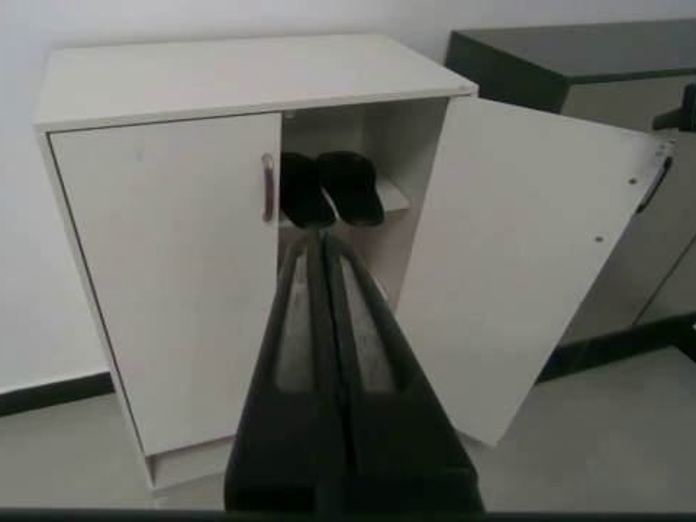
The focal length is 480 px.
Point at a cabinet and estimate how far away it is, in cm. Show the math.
Location: (241, 73)
Edges: (79, 273), (641, 199)
Size in the image = √((641 − 79)² + (273 − 199)²) = 567 px
Actual size ≈ 69.5 cm
Depth = focal length × actual size / size in the image = 480 × 69.5 / 567 = 58.8 cm
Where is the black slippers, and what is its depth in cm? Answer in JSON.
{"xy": [331, 186], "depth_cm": 82.5}
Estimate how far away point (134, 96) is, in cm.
53.5
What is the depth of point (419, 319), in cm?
86.1
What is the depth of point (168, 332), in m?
0.71
